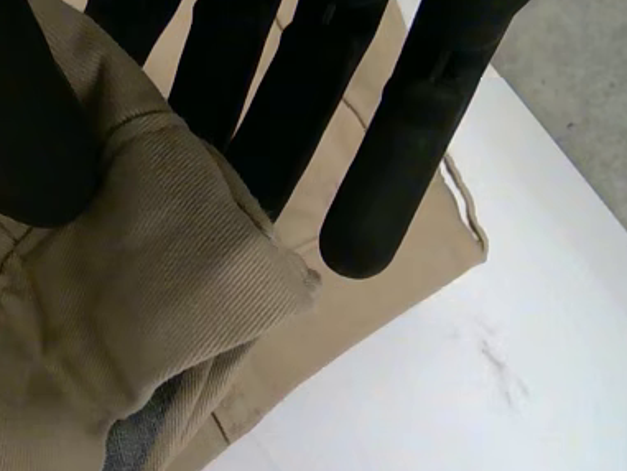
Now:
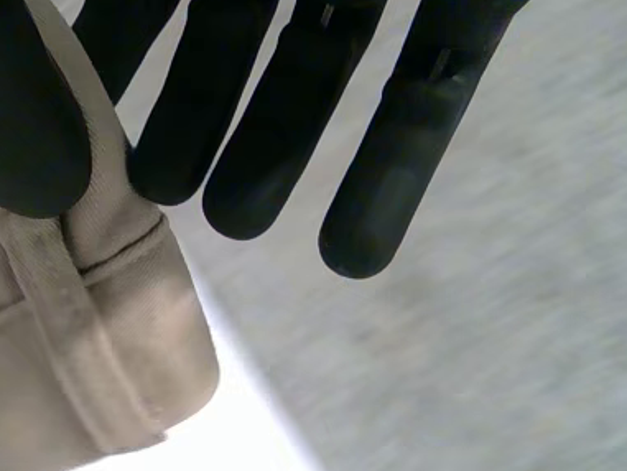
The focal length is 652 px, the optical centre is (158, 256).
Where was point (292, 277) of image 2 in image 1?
[594, 22]
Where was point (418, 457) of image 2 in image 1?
out of view
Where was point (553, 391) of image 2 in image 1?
out of view
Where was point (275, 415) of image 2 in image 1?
[575, 169]
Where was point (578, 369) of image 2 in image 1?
out of view
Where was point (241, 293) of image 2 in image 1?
[531, 50]
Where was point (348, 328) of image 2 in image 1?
out of view
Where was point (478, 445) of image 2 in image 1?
out of view
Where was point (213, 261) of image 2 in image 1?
hidden
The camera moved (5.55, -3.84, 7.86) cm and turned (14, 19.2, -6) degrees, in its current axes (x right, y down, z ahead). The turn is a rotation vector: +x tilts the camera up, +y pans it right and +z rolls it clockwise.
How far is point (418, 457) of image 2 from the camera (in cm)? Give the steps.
Match in image 1: out of view, so can't triangulate
Depth by eye ≈ 57.6 cm
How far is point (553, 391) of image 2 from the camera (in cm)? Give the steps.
Match in image 1: out of view, so can't triangulate
Depth by eye ≈ 53.4 cm
